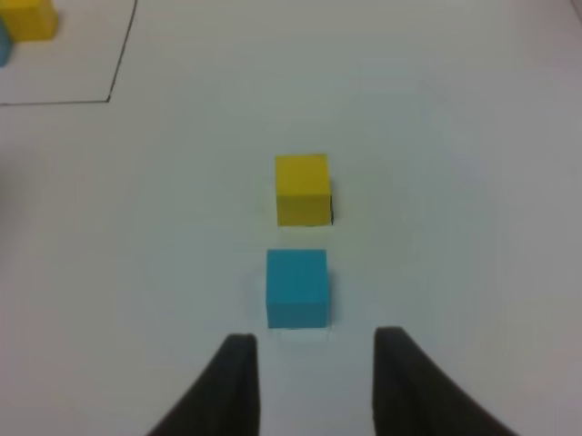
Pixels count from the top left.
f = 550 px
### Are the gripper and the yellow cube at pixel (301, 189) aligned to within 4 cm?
no

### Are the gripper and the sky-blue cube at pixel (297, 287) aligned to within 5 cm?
no

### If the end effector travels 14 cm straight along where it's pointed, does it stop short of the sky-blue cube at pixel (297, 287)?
yes

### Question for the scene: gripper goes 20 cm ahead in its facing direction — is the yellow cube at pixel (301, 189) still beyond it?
yes

